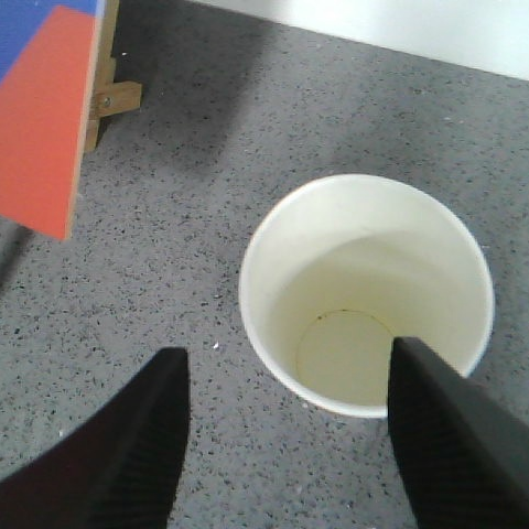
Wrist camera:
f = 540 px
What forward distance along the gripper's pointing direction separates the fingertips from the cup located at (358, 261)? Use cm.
roughly 14.3 cm
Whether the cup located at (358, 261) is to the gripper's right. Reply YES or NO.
YES
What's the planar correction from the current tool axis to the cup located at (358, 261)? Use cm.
right by 3.8 cm, then down by 3.7 cm
